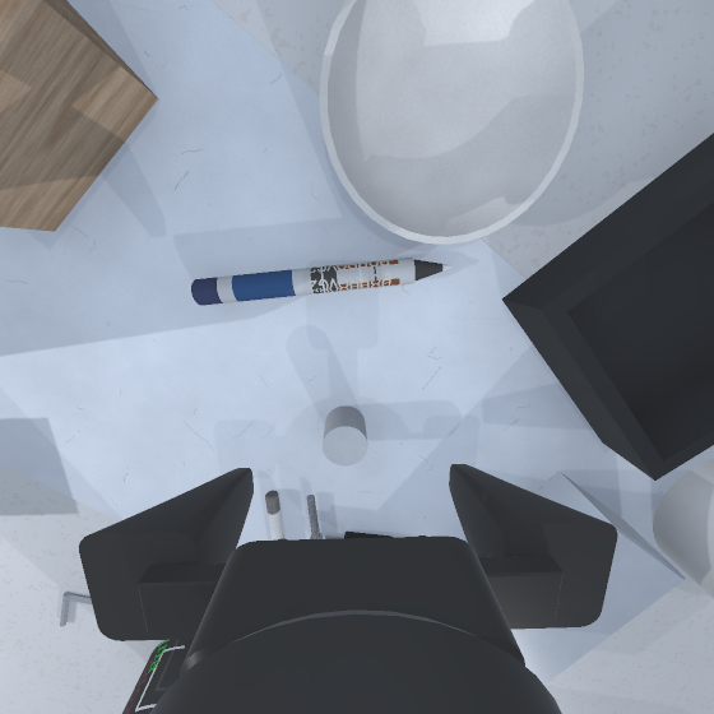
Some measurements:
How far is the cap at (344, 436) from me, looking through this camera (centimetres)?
16.0 centimetres
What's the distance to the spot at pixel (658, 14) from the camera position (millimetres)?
134 millimetres
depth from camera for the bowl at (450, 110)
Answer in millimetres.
137 millimetres
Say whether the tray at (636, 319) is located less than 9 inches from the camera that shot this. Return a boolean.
True
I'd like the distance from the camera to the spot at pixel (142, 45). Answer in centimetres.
13.1 centimetres
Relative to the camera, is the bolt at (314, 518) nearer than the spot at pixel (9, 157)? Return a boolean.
False
